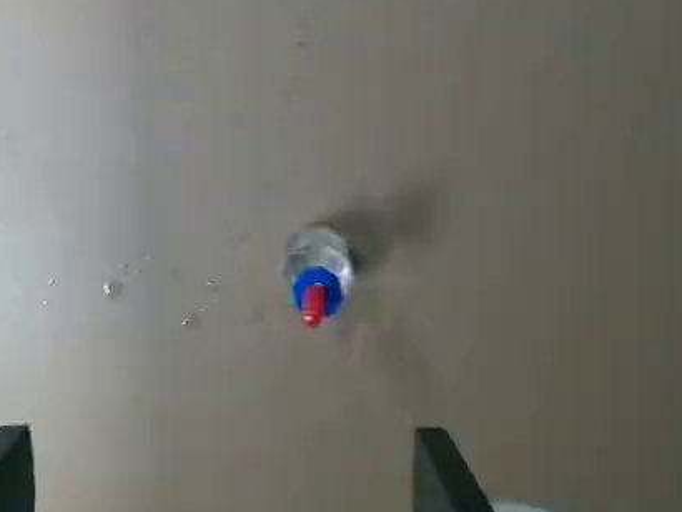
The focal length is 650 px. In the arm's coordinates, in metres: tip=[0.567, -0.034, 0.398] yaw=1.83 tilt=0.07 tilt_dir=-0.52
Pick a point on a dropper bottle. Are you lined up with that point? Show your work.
Dropper bottle: at (315, 276)
Going straight down, the gripper lands at: (277, 197)
Gap right in the image ≈ 0.029 m
Gap up in the image ≈ -0.040 m
Image right, in the arm's axes = (cos(yaw), sin(yaw)) = (cos(1.83), sin(1.83)) = (-0.256, 0.967)
Image up, in the arm's axes = (-sin(yaw), cos(yaw)) = (-0.967, -0.256)
Move = gap right × image right + gap up × image up = 0.029 × (-0.256, 0.967) + (-0.040) × (-0.967, -0.256) = (0.031, 0.038) m
New position = tip + move = (0.567, -0.034) + (0.031, 0.038) = (0.598, 0.004) m
Distance to move = √(0.031² + 0.038²) = 0.049 m
Lined up (within 0.02 m)? 0.049 ≥ 0.02, so no
